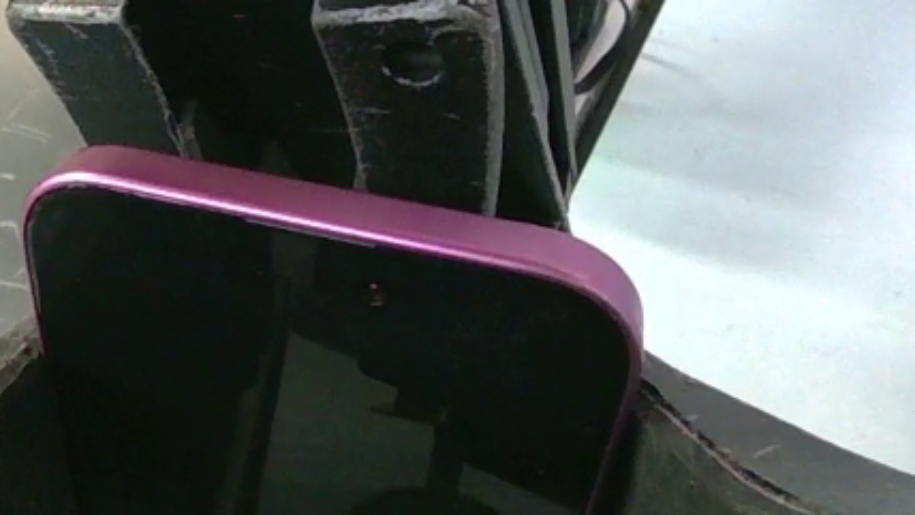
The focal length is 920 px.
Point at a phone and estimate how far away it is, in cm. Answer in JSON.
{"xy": [343, 357], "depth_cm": 10.2}
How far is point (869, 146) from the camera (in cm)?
43.8
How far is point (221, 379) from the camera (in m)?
0.108
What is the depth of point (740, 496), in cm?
7.7
